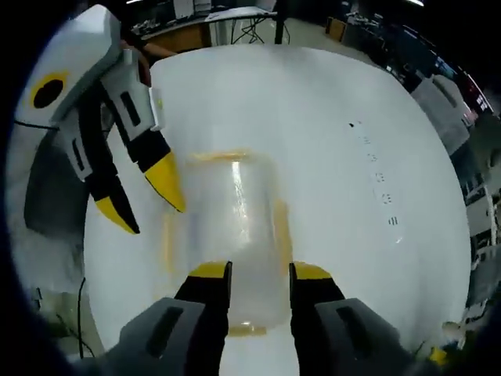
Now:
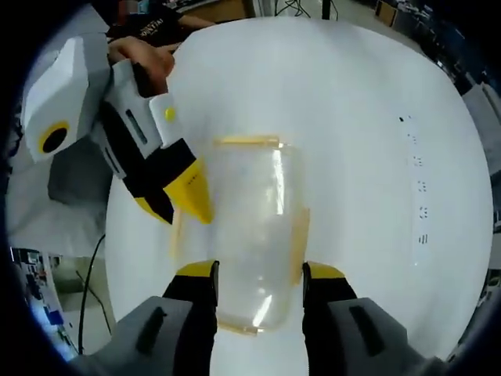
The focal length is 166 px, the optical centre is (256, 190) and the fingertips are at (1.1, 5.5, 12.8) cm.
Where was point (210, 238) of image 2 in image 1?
[199, 249]
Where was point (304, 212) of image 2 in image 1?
[282, 215]
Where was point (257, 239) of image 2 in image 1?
[244, 245]
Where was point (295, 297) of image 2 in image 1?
[285, 296]
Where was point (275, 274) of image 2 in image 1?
[265, 278]
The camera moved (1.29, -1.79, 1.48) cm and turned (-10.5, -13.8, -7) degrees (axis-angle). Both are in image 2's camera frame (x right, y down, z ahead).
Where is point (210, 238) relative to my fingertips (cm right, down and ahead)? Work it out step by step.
Same point in image 1: (199, 249)
Lens distortion: too large to triangulate
Depth by eye ≈ 20.5 cm
Right of the camera ≈ -6.0 cm
Down from the camera ≈ 6.3 cm
From the fingertips = (right, down, depth) - fingertips = (-6.0, 6.3, 20.5) - (1.1, 5.5, 12.8) = (-7.1, 0.8, 7.7) cm
Would closing now pinch that exact spot? no
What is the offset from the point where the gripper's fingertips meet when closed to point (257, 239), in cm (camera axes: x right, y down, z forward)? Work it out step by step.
Same point in image 1: (244, 245)
Lens distortion: too large to triangulate
Depth by eye ≈ 19.5 cm
Right of the camera = (x - centre x) × depth / focal length = (257 - 256) × 19.5 / 166 = 0.1 cm
Down from the camera = (y - centre y) × depth / focal length = (239 - 190) × 19.5 / 166 = 5.8 cm
From the fingertips = (right, down, depth) - fingertips = (0.1, 5.8, 19.5) - (1.1, 5.5, 12.8) = (-1.0, 0.3, 6.7) cm
Would closing now pinch that exact spot? no
